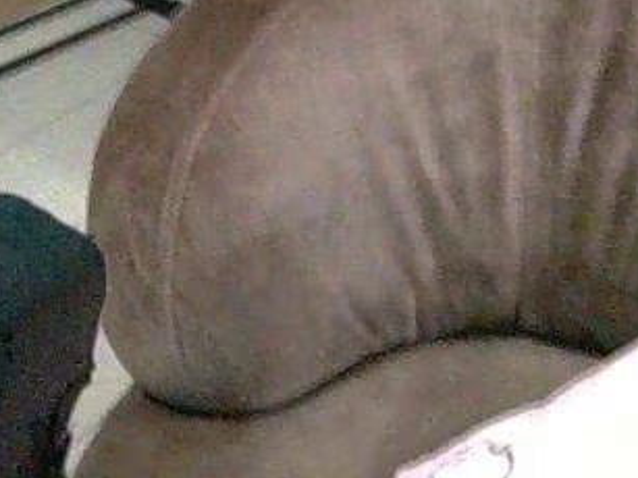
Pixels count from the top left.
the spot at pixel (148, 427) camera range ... 59 centimeters.
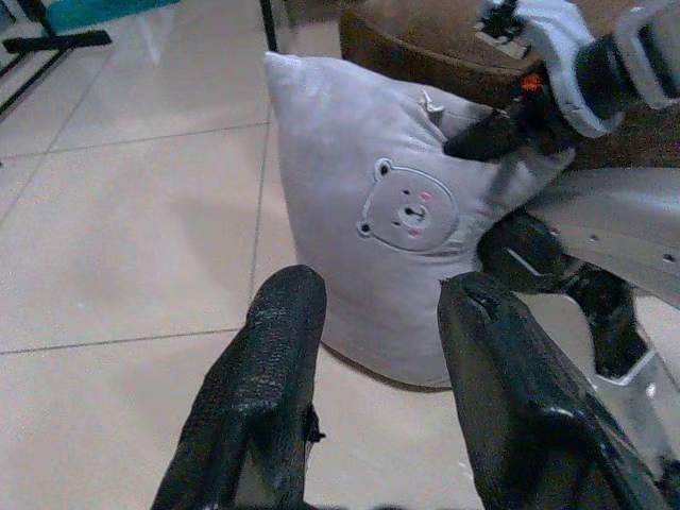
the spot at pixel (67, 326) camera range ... 72 centimeters.
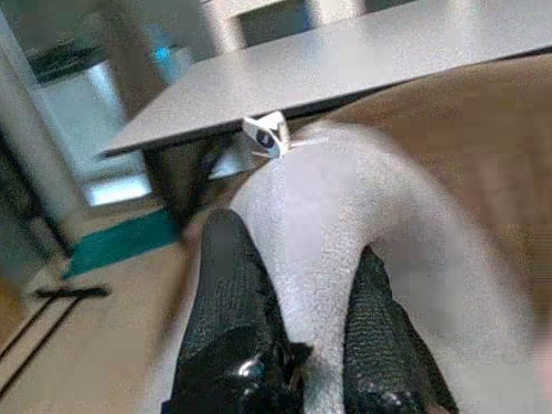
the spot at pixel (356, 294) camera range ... 7 centimeters.
